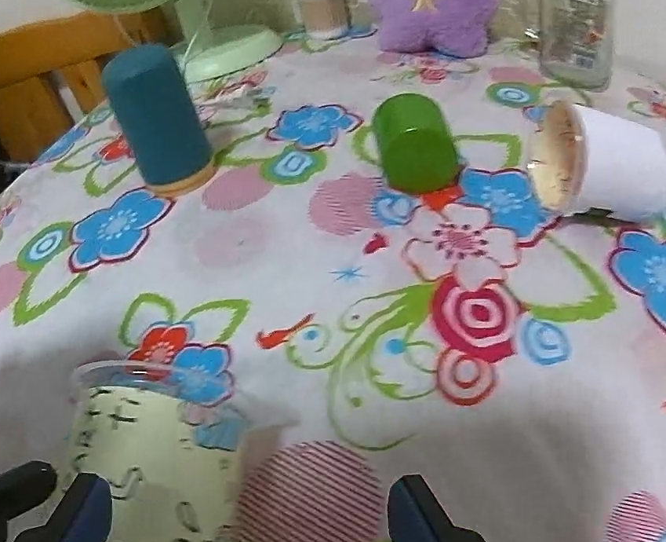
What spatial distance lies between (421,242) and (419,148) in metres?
0.06

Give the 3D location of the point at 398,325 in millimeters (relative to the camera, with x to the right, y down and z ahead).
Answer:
(32, 26, 234)

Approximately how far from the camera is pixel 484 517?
6.35 inches

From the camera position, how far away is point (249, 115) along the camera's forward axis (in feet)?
1.41

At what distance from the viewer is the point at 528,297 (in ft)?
0.78

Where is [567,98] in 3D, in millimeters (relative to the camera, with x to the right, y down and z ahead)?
(224, -168, 398)

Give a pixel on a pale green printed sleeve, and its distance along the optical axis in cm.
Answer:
[158, 482], 12.6 cm

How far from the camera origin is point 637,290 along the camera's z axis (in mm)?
232

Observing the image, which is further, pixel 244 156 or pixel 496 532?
pixel 244 156

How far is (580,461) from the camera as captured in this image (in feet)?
0.56

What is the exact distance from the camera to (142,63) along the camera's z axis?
0.29m

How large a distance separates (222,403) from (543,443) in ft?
0.48

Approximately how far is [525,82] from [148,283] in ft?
1.28

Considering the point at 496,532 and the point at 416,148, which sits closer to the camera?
the point at 496,532

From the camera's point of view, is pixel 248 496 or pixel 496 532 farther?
pixel 248 496

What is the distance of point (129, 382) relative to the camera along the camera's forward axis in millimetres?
227

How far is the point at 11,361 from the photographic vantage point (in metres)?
0.25

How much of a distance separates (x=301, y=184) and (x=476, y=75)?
245 mm
